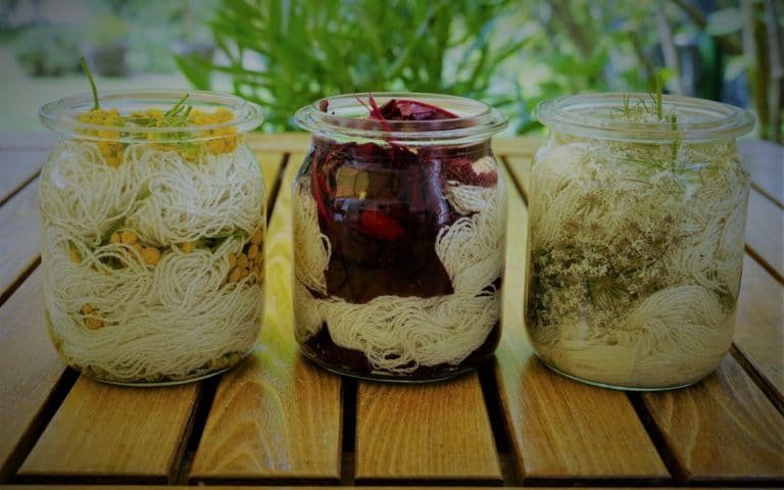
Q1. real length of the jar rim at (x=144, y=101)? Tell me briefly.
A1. Roughly 11.0 cm at its longest.

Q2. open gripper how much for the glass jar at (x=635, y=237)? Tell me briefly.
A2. The glass jar at (x=635, y=237): about 10.2 cm.

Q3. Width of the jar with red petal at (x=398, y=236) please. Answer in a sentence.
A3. I'd put it at 10.1 cm.

